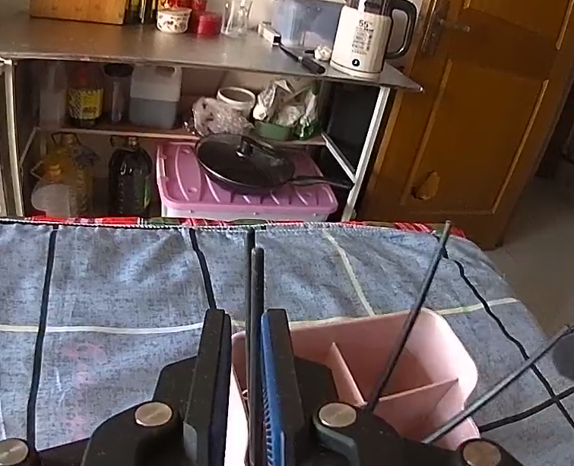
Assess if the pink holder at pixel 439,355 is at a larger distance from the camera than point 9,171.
nope
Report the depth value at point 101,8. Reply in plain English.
About 48.0 inches from the camera.
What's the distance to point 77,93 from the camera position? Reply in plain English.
It's roughly 51.0 inches from the lens.
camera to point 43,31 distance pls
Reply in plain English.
That's 42.4 inches.
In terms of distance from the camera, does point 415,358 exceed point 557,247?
nope
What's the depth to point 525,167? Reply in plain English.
That's 69.8 inches.
